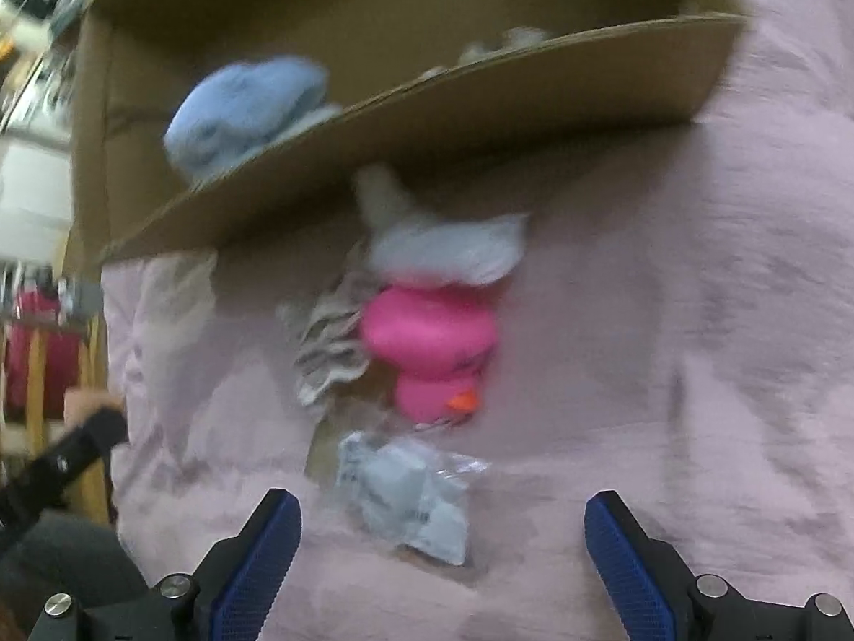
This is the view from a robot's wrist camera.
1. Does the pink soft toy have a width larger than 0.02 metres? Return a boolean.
true
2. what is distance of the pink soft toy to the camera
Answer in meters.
~0.13 metres
